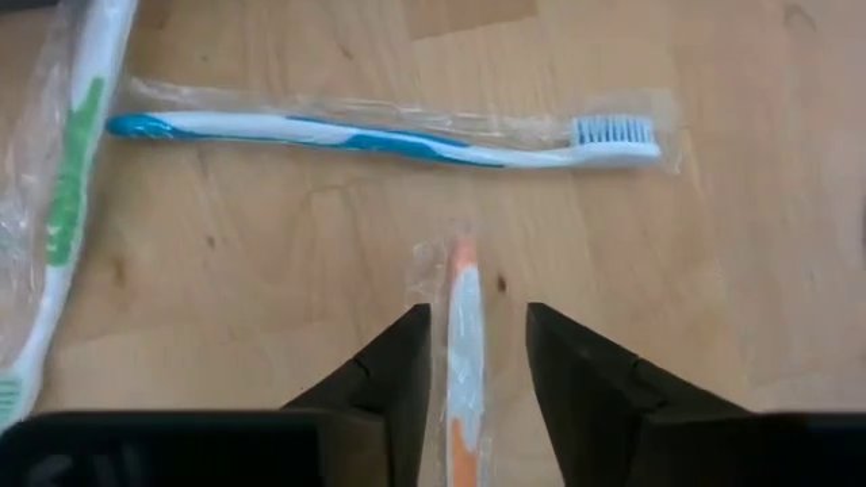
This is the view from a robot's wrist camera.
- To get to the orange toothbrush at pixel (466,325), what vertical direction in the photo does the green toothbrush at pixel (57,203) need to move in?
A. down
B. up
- A
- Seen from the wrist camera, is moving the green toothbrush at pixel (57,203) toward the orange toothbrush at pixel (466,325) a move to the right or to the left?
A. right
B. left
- A
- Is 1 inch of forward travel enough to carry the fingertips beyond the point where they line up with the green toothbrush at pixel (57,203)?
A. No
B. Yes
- A
